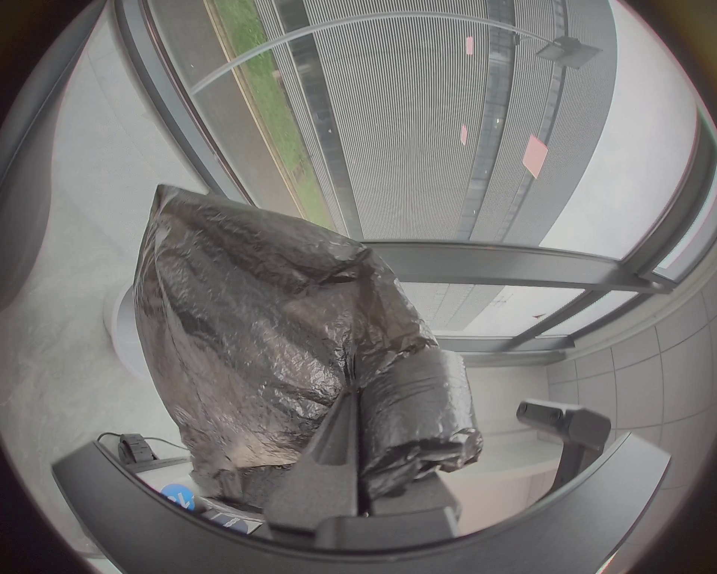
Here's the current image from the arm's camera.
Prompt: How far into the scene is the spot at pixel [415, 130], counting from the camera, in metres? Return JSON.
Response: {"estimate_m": 0.420}

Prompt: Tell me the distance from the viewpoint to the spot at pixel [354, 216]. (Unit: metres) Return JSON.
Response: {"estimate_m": 0.733}

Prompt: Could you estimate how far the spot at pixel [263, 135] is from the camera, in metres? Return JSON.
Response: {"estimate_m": 0.456}

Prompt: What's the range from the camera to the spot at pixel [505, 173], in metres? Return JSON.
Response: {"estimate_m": 0.460}

